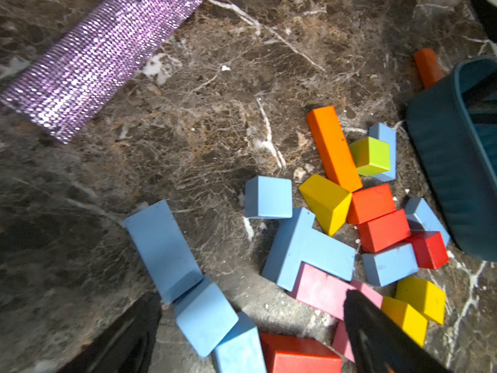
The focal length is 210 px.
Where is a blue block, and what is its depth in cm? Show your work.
Position in the image: (155, 233)
Edges: (143, 209), (185, 292)
Size in pixels = √((185 - 143)² + (292 - 209)²) = 93 px
Physical size ≈ 6.0 cm
Depth = focal length · physical size / size in pixels = 210 · 6.0 / 93 = 13.5 cm
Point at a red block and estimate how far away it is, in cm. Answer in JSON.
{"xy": [381, 232], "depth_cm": 21.6}
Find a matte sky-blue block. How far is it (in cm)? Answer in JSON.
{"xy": [205, 314], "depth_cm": 12.9}
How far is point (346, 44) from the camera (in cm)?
27.8
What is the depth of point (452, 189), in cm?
25.8
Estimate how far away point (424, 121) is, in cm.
26.4
